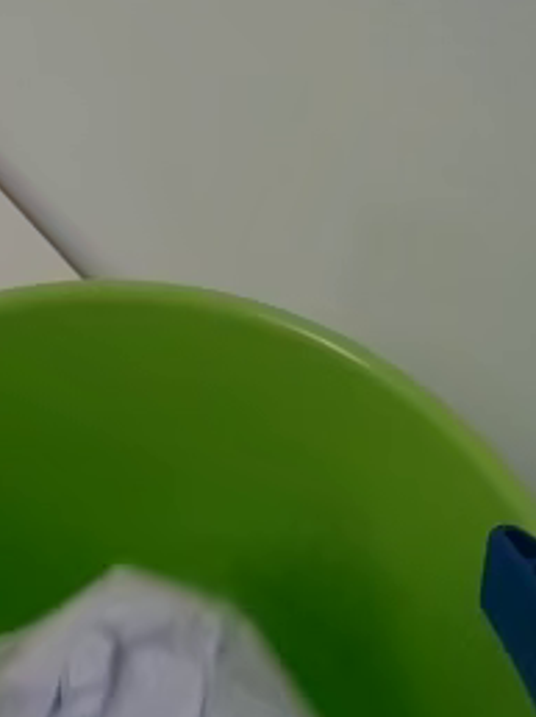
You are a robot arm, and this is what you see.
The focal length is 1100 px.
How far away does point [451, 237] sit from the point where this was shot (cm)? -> 31.8
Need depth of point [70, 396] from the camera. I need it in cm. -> 23.6
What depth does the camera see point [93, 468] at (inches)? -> 10.1
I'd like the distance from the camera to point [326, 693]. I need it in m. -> 0.277
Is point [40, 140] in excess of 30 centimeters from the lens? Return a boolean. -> True
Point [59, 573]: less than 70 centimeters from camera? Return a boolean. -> True
